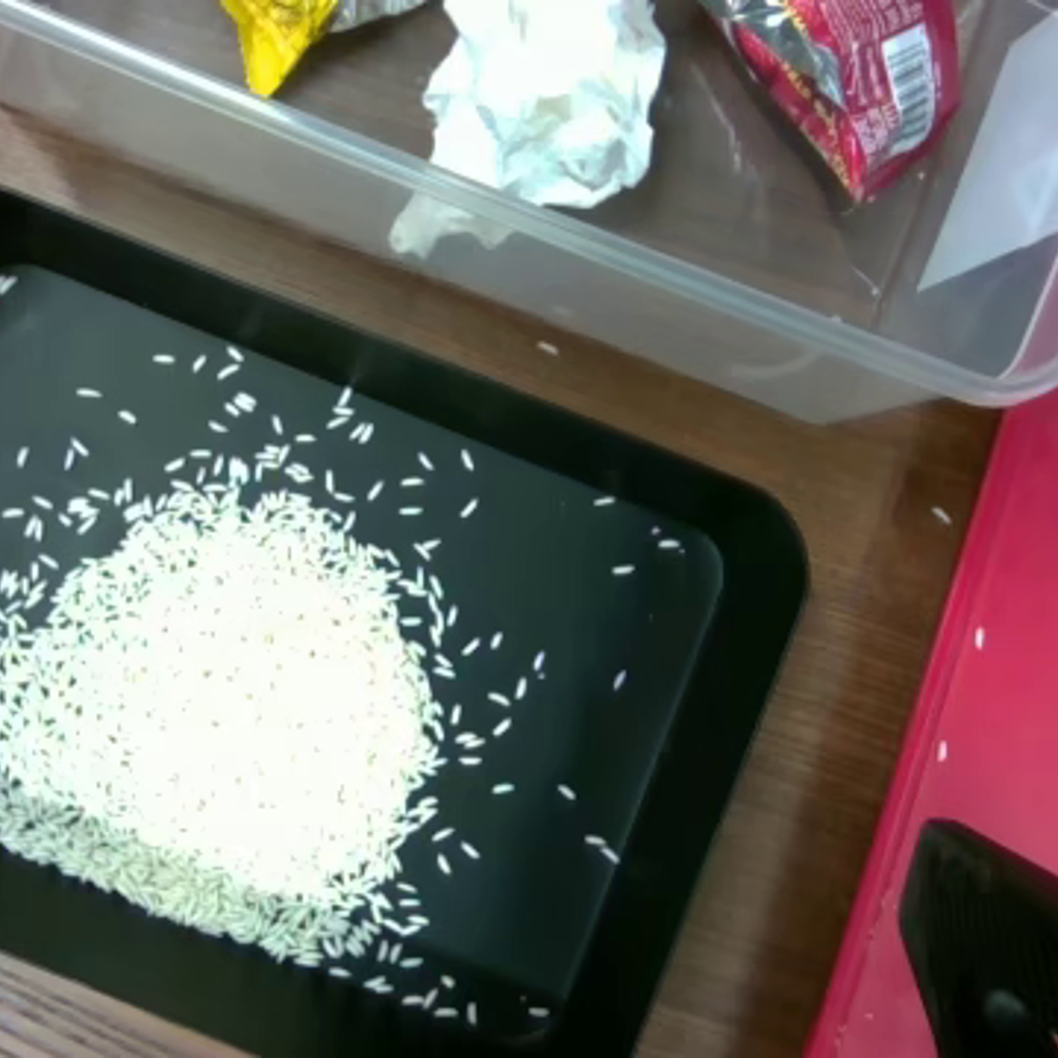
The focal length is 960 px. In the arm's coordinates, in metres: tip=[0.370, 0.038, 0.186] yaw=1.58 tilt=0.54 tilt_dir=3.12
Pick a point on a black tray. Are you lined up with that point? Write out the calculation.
Black tray: at (551, 936)
Going straight down, the gripper lands at: (438, 699)
Gap right in the picture ~ 0.034 m
Gap up in the picture ~ -0.070 m
Picture right, in the arm's axes = (cos(yaw), sin(yaw)) = (cos(1.58), sin(1.58)) = (-0.009, 1.000)
Picture up, in the arm's axes = (-sin(yaw), cos(yaw)) = (-1.000, -0.009)
Move = gap right * picture right + gap up * picture up = 0.034 * (-0.009, 1.000) + (-0.070) * (-1.000, -0.009) = (0.070, 0.035) m
New position = tip + move = (0.370, 0.038) + (0.070, 0.035) = (0.440, 0.073) m
Distance to move = sqrt(0.070**2 + 0.035**2) = 0.078 m
Lined up (within 0.02 m)? 0.078 >= 0.02, so no
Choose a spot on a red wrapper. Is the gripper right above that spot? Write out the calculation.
Red wrapper: at (850, 60)
Going straight down, the gripper lands at: (438, 699)
Gap right in the picture ~ 0.109 m
Gap up in the picture ~ 0.172 m
Picture right, in the arm's axes = (cos(yaw), sin(yaw)) = (cos(1.58), sin(1.58)) = (-0.009, 1.000)
Picture up, in the arm's axes = (-sin(yaw), cos(yaw)) = (-1.000, -0.009)
Move = gap right * picture right + gap up * picture up = 0.109 * (-0.009, 1.000) + 0.172 * (-1.000, -0.009) = (-0.173, 0.107) m
New position = tip + move = (0.370, 0.038) + (-0.173, 0.107) = (0.197, 0.145) m
Distance to move = sqrt((-0.173)**2 + 0.107**2) = 0.203 m
Lined up (within 0.02 m)? 0.203 >= 0.02, so no
